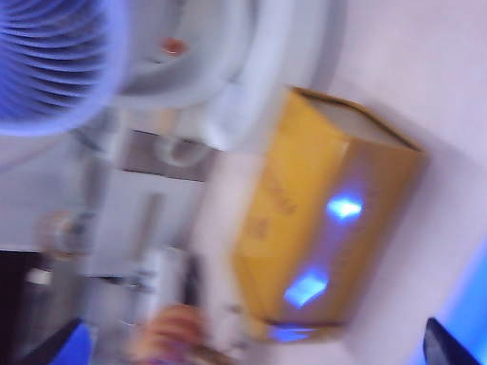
Measured sideways from the fingers, the position of the fan at (87, 9) is 12.8 centimetres left.
In the gripper's forward direction, the gap from the tips to the fan at (87, 9) measures 22.0 centimetres.
On the wrist cam picture, the fan at (87, 9) is away from where the fingers aim, vertically, by 1.8 centimetres up.
